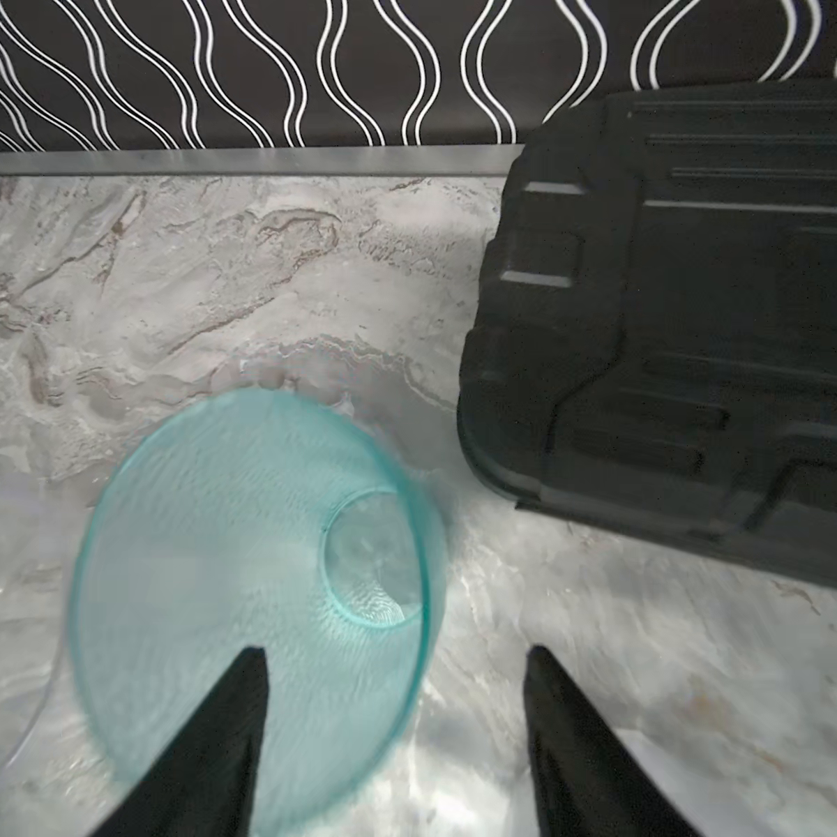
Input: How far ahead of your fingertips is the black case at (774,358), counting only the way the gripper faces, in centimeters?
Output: 6 centimeters
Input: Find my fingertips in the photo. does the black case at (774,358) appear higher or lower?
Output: higher
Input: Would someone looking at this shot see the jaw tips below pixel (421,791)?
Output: no
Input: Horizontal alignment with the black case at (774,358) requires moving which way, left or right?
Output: right
